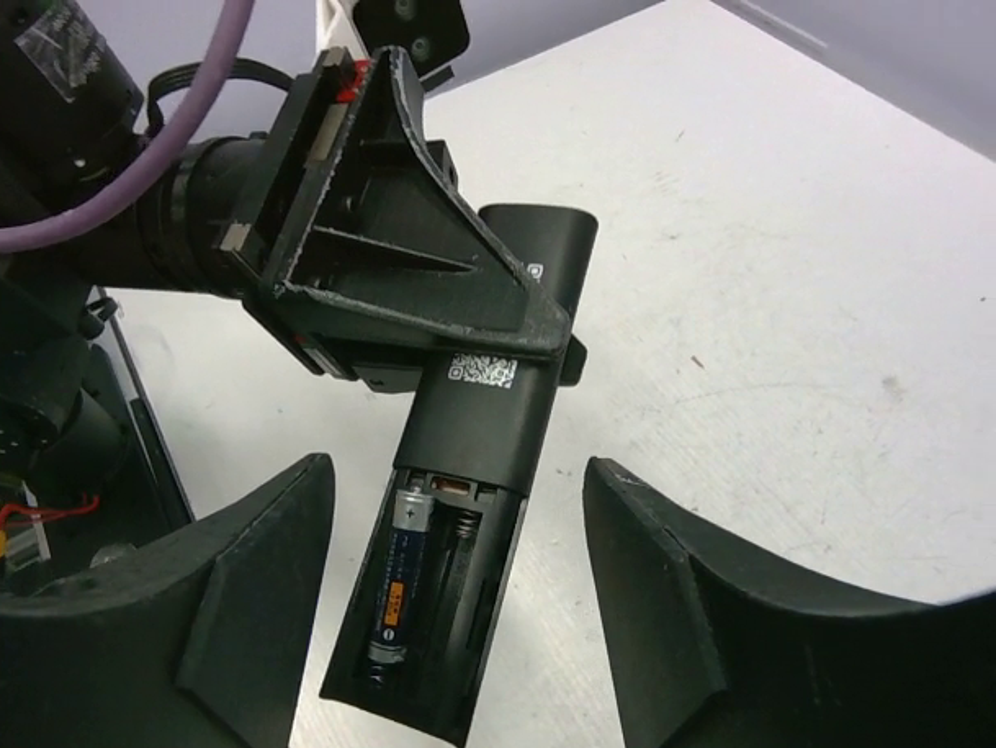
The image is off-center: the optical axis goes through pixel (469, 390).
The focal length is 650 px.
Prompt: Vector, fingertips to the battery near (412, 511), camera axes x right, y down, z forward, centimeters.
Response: (-1.1, 1.2, 1.3)

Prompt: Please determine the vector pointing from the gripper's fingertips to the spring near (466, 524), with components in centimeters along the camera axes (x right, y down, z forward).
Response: (0.2, 1.5, 1.5)

